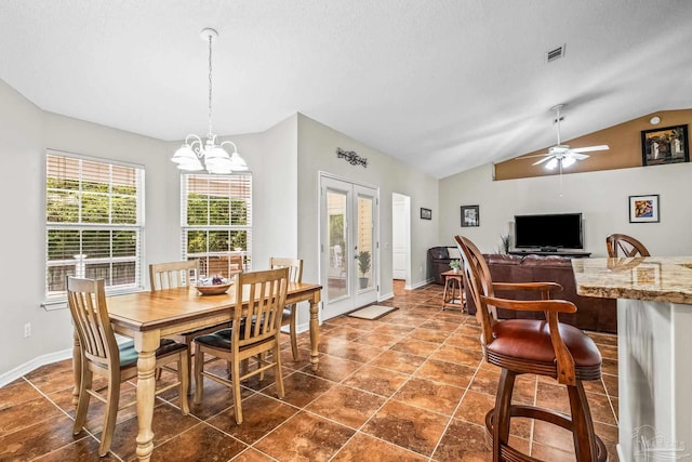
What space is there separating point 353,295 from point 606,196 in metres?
5.94

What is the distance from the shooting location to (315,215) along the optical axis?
425 centimetres

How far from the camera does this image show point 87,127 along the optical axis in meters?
3.50

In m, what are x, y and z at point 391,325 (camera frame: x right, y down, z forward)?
(0.61, 1.25, 4.33)

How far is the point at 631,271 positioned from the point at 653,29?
3.81m

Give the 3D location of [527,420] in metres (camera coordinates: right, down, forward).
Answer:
(1.18, 1.23, 2.12)

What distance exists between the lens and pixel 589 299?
3963mm

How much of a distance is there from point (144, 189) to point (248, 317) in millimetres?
2745

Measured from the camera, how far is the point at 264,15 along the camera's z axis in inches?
91.4

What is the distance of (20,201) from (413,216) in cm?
600

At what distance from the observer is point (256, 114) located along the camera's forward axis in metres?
3.85

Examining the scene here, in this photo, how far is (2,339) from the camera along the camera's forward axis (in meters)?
2.70

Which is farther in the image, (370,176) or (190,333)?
(370,176)

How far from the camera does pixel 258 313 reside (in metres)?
2.24

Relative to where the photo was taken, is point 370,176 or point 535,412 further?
point 370,176

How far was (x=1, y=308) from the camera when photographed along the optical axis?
271 centimetres

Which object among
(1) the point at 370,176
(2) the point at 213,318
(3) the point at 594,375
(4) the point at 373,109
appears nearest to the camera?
(3) the point at 594,375

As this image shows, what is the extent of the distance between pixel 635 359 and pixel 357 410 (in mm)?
1608

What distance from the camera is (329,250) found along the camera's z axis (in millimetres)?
4520

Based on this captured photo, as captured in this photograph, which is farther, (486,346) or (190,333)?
(190,333)

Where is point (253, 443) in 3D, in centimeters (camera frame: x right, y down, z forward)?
(-54, 124, 190)

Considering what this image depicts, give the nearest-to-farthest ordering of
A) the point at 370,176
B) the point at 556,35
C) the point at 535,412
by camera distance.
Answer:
the point at 535,412 → the point at 556,35 → the point at 370,176

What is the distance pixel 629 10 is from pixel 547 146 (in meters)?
4.84
